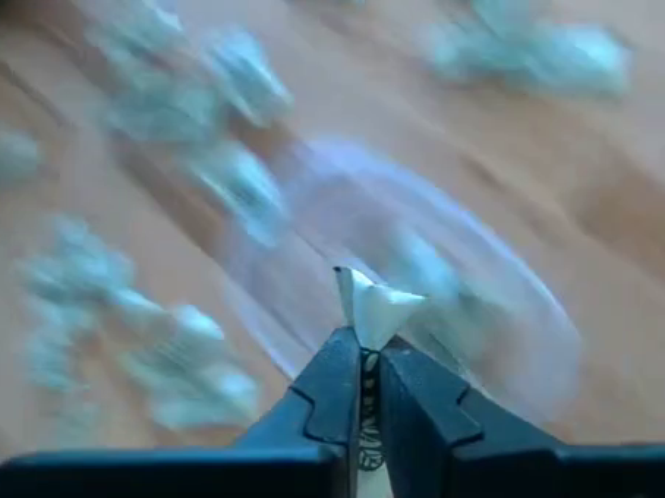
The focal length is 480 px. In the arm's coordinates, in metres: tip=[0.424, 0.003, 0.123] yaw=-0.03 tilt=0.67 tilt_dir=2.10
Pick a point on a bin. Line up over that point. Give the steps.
Bin: at (450, 330)
Spot straight below the gripper: (450, 352)
Offset right in the picture ~ 0.001 m
Offset up in the picture ~ 0.010 m
Picture right, in the arm's axes = (cos(yaw), sin(yaw)) = (cos(-0.03), sin(-0.03)) = (1.000, -0.030)
Picture up, in the arm's axes = (-sin(yaw), cos(yaw)) = (0.030, 1.000)
Move = offset right * picture right + offset up * picture up = 0.001 * (1.000, -0.030) + 0.010 * (0.030, 1.000) = (0.001, 0.010) m
Goal = tip + move = (0.424, 0.003) + (0.001, 0.010) = (0.425, 0.013) m
Length of the move = sqrt(0.001**2 + 0.010**2) = 0.010 m
Lined up already (within 0.02 m)? 0.010 < 0.02, so yes
